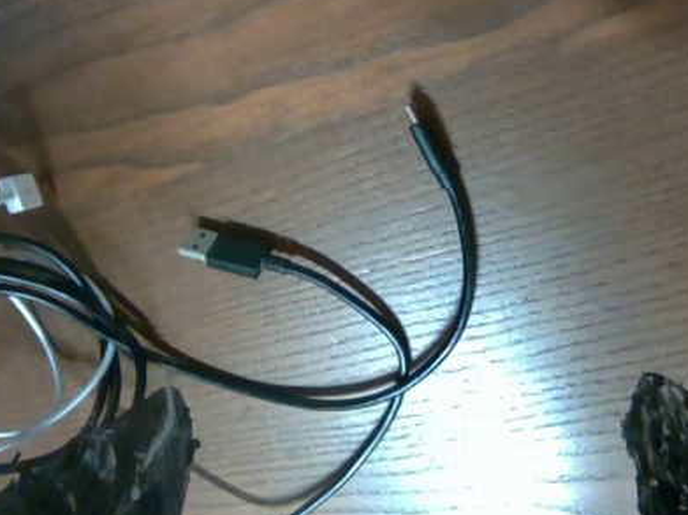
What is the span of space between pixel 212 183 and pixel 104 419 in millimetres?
122

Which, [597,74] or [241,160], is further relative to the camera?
[241,160]

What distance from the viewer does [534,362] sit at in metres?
0.214

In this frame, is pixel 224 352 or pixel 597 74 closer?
pixel 597 74

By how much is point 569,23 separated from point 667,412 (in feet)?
0.467

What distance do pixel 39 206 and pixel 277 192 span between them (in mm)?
111

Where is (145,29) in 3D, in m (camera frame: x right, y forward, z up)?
(-0.075, 0.220, 0.087)

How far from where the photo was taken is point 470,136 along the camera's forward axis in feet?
0.647

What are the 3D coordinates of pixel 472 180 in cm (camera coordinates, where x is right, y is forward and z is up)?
(4.6, 20.2, 2.8)

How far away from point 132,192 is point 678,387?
0.227m

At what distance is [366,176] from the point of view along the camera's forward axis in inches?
8.36

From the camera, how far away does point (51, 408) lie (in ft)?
0.946

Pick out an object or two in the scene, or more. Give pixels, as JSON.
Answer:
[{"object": "black cable", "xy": [470, 273]}]

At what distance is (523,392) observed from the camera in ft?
0.719

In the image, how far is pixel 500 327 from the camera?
21.4cm

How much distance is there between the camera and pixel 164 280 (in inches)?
9.86

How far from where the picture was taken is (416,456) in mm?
241

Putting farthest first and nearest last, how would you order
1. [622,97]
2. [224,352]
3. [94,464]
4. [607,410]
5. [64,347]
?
[64,347]
[224,352]
[607,410]
[622,97]
[94,464]
